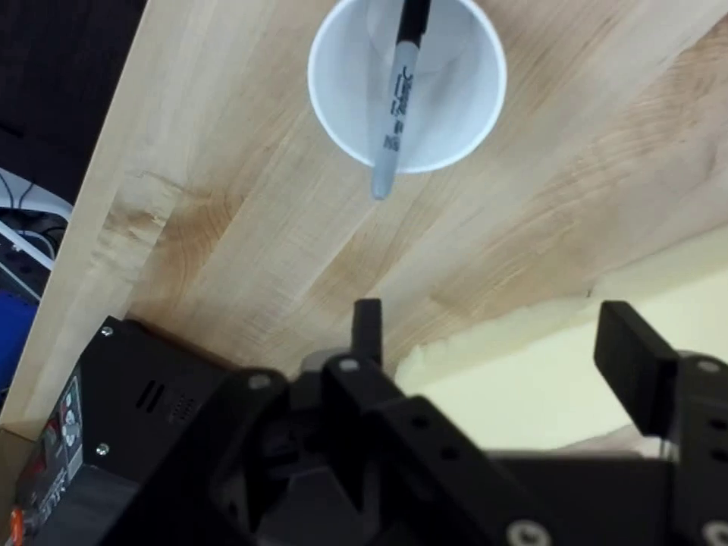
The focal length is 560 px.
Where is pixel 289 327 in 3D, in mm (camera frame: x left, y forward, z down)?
(70, 527, 52)

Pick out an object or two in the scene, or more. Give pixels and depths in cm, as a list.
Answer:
- cup [468, 87]: 28.4 cm

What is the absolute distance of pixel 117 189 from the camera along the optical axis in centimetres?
44.8

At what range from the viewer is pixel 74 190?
139.9cm

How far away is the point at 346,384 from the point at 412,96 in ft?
0.83

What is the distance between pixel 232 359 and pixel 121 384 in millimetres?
109

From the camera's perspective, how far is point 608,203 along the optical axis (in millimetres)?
395

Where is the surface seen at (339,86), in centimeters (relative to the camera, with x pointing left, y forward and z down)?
(1.2, 27.2, -9.1)

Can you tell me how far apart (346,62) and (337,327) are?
287 millimetres

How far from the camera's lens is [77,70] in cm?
134.1

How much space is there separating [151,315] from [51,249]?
3.010 feet

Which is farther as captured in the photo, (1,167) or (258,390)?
(1,167)

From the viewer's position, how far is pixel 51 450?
1.728 ft

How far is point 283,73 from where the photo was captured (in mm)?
368

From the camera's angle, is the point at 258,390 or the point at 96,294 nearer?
the point at 258,390

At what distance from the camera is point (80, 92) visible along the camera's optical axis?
1376 millimetres

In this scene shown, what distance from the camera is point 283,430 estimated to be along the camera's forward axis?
112mm

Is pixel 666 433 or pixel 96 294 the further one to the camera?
pixel 96 294
